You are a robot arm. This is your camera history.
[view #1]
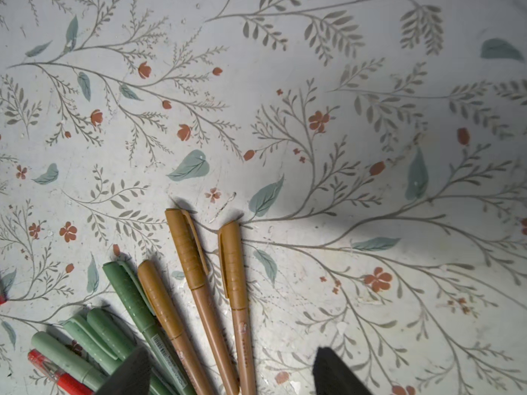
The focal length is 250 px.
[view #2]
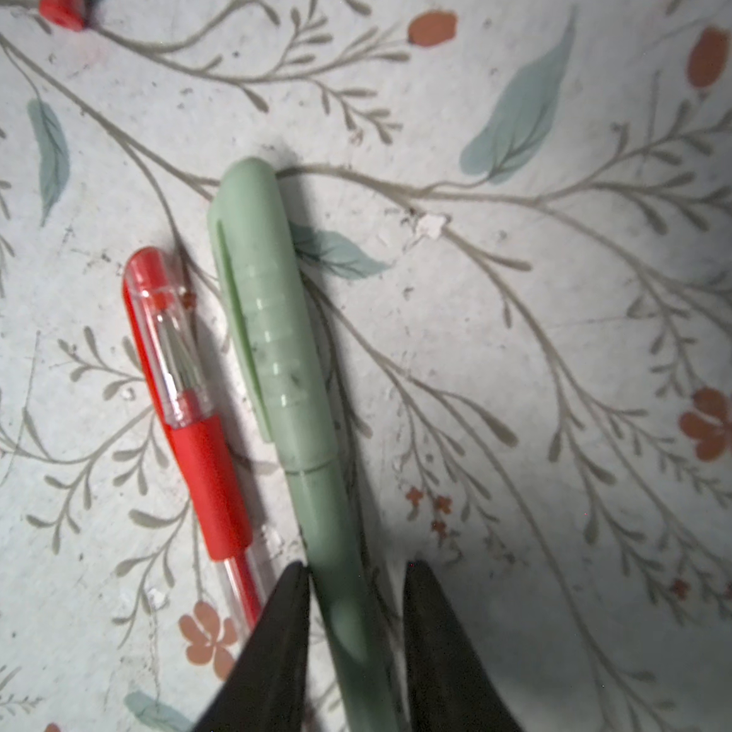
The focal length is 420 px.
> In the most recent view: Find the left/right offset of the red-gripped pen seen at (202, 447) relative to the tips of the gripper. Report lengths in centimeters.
3.5 left
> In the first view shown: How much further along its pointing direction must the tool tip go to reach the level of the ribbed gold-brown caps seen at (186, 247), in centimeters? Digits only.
9.4
